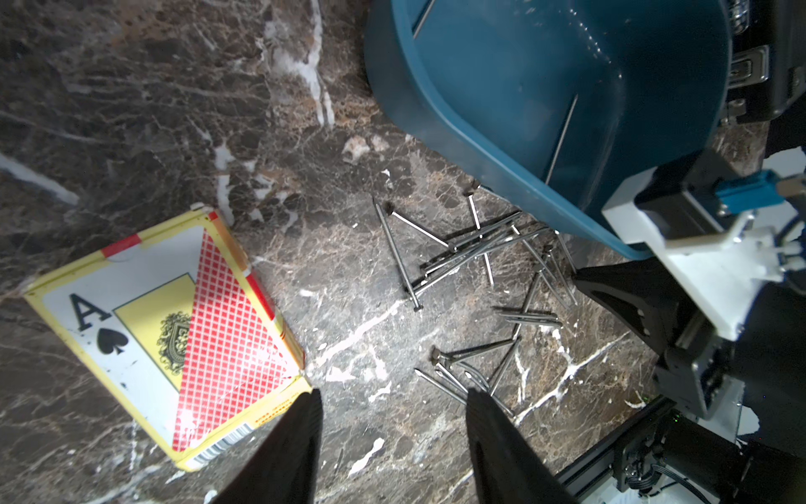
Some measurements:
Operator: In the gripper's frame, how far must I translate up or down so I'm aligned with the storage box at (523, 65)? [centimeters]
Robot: Move the gripper 10.4 cm up.
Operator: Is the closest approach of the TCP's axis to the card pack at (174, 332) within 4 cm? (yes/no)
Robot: No
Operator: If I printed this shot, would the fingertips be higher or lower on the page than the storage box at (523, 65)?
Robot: The fingertips are lower in the shot.
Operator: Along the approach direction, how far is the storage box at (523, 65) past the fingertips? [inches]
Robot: Around 6.6 in to go.
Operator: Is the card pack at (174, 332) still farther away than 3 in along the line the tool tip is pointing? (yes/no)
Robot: No
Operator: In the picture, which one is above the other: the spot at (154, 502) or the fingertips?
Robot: In the picture, the fingertips are above the spot at (154, 502).
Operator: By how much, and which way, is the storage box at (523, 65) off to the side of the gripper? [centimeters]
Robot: From here, 9.0 cm right.
